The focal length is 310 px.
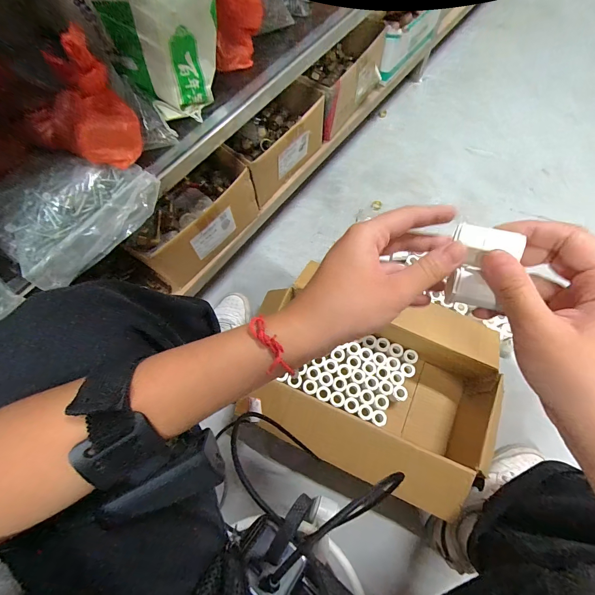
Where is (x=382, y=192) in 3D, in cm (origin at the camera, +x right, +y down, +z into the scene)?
(21.6, -26.8, 79.2)

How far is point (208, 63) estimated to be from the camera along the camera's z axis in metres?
0.378

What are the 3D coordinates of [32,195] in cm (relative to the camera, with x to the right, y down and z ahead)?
(-26.4, -10.1, 31.0)

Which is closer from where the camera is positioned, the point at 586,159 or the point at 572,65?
the point at 586,159

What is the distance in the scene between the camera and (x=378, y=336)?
605 mm

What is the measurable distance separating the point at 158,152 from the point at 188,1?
15.6 centimetres

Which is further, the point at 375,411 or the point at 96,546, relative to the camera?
the point at 375,411

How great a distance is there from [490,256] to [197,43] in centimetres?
39.3

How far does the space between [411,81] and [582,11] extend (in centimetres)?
64.1

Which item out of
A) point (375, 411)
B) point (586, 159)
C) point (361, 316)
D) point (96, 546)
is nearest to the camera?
point (361, 316)

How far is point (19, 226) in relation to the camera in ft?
0.977

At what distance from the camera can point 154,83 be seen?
36.0 cm

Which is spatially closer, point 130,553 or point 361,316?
point 361,316

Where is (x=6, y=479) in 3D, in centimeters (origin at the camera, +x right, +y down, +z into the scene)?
(-13.4, 8.3, 14.2)

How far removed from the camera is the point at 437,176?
2.697 feet

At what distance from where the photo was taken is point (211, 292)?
674 millimetres

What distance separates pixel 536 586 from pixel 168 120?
1.955ft

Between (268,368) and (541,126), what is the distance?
3.671 ft

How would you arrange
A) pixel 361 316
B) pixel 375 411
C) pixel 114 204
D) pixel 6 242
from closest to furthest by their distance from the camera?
pixel 361 316, pixel 6 242, pixel 114 204, pixel 375 411

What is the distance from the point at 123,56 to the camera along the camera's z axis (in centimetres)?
34.4

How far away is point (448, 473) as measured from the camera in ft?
1.562

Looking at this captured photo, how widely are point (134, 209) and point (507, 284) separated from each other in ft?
1.233

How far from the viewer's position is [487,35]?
94.8cm
